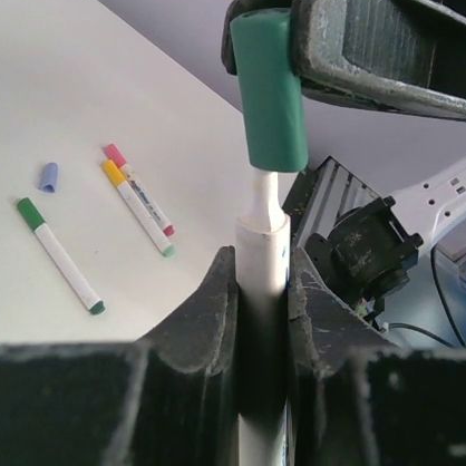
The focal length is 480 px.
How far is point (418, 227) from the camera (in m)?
0.47
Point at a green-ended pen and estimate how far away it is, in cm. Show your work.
Pixel: (59, 254)
Edges: (20, 199), (100, 313)
Span in the image = √((100 − 20)² + (313 − 199)²) = 139 px
Actual span ≈ 12.5 cm
Distance = focal length × actual span / span in the image = 480 × 12.5 / 139 = 43.2 cm
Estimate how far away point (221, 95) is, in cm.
78.5
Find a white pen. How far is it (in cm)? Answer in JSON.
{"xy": [262, 238], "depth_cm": 10.5}
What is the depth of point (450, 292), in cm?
76.9
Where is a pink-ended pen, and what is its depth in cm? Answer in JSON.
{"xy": [151, 201], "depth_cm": 50.5}
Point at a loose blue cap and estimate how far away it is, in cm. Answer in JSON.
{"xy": [48, 176], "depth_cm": 45.6}
